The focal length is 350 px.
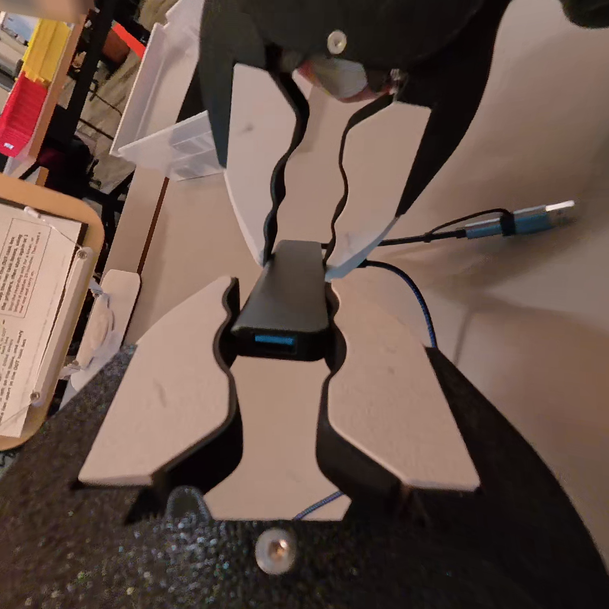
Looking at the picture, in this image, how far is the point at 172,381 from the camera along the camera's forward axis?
3.09 inches

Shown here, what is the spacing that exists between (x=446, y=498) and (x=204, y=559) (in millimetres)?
40

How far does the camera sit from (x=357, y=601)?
4.4 cm

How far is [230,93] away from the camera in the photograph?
131 millimetres

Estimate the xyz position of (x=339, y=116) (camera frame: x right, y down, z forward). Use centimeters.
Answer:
(3.3, -18.9, 36.0)

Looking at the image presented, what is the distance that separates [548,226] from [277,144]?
0.558ft

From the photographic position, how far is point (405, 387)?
82 mm

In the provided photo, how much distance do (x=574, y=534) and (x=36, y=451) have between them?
0.093 metres

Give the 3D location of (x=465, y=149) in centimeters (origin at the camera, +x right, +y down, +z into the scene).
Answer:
(11.5, -11.1, 26.5)

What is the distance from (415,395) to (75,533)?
0.068 meters

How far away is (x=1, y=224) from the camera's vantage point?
1.388 ft

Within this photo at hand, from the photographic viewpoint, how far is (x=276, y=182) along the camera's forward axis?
15.1 cm

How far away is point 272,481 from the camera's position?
287mm

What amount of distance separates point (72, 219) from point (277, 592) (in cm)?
54.3

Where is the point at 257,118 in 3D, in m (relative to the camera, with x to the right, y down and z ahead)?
(-0.019, -0.071, 0.134)

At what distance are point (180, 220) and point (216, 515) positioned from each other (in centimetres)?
39.7

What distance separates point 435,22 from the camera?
0.104 meters

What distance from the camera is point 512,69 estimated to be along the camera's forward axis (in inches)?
10.24
